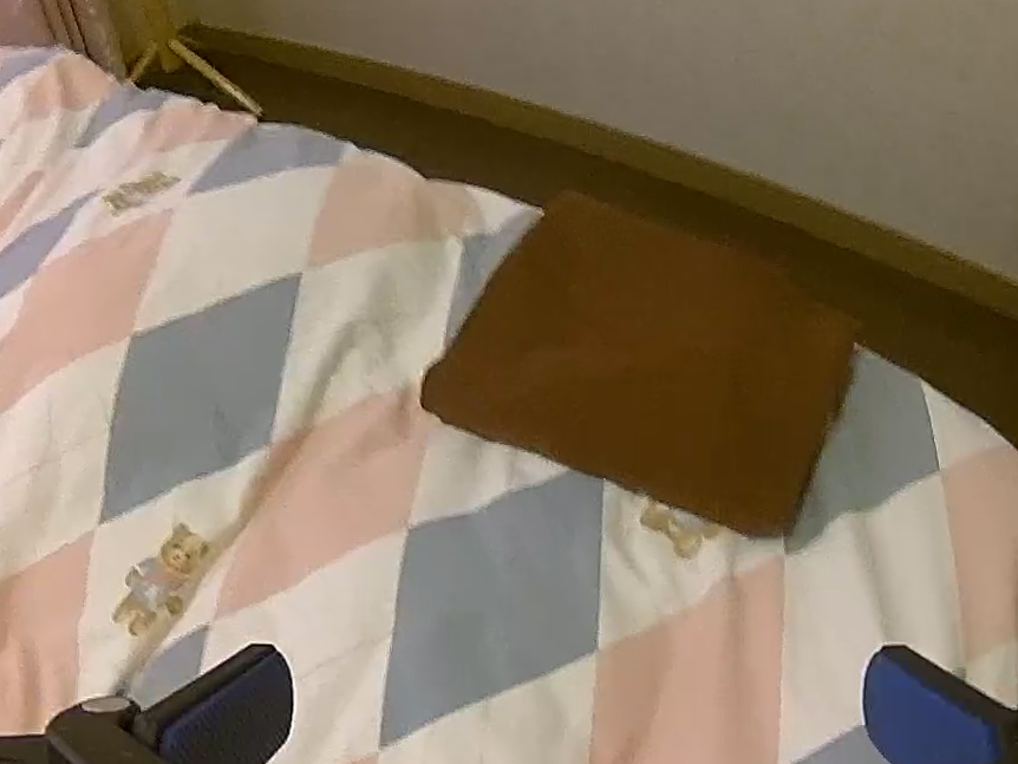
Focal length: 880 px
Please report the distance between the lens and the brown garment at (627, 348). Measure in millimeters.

608 millimeters

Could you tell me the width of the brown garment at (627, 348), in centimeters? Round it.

26 centimeters

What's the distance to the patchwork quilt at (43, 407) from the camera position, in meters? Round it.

0.57 meters

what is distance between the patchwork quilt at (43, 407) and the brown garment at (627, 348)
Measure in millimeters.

438 millimeters

